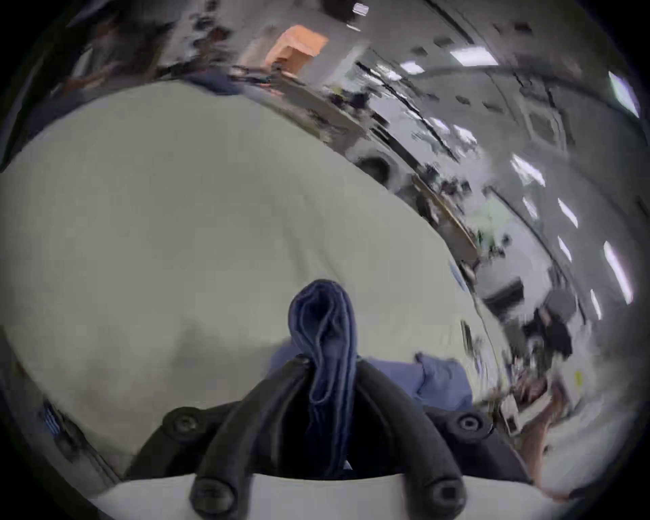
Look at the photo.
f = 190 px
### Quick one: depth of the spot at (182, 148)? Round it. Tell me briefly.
Depth: 24 cm.

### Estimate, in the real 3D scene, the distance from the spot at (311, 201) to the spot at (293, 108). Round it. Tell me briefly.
Close to 176 cm.

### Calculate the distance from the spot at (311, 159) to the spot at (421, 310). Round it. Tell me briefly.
Close to 53 cm.

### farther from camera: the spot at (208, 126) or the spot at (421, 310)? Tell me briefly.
The spot at (421, 310), I'd say.

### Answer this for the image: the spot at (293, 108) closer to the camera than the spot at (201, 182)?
No

